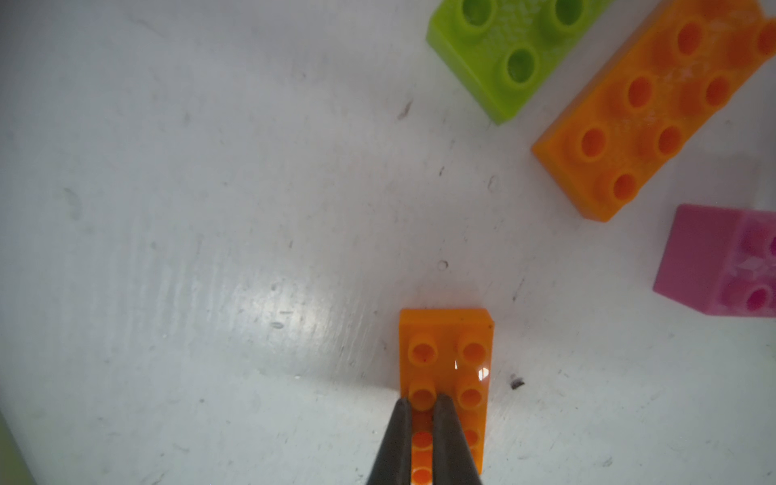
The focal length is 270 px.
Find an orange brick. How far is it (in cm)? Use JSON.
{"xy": [701, 44], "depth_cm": 7.3}
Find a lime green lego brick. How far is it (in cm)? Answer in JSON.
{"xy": [502, 43], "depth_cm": 7.4}
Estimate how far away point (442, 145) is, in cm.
8.5
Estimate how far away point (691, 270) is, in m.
0.093
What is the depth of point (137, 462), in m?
0.106
